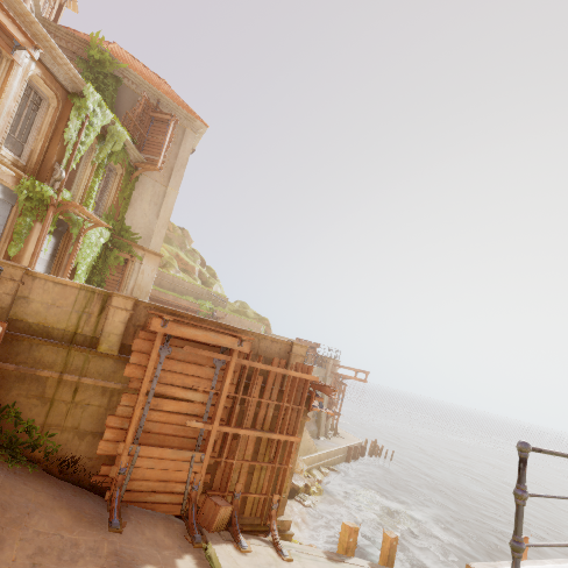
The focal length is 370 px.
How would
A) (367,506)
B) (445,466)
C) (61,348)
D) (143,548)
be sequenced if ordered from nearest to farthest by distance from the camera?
(143,548)
(61,348)
(367,506)
(445,466)

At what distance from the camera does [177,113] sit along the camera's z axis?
22554 millimetres

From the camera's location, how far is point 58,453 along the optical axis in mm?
8533

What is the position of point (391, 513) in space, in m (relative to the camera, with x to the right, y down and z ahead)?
(6.72, 14.41, 22.10)

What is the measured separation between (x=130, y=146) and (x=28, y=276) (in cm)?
1296

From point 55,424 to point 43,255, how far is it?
10.1 meters

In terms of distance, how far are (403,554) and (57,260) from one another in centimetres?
2170

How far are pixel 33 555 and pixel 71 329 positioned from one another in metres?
4.58

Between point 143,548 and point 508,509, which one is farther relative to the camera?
point 508,509

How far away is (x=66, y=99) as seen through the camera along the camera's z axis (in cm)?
1551

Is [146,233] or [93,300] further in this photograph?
[146,233]

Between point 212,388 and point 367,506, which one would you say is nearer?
point 212,388

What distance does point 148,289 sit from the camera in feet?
70.4

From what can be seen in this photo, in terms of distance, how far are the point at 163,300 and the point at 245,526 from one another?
19.7 metres

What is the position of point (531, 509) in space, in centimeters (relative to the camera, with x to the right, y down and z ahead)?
(2431, 2223, 3440)

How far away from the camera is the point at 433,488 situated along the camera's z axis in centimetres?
3348

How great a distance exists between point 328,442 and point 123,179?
24.7 m

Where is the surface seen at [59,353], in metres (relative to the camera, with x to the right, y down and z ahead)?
(-5.20, 1.65, 8.72)

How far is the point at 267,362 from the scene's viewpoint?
36.3ft

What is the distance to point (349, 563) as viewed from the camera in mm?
10464

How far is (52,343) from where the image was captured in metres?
8.66

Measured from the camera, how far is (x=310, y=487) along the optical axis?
69.0 feet

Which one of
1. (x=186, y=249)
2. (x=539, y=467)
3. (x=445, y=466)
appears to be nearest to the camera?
(x=186, y=249)
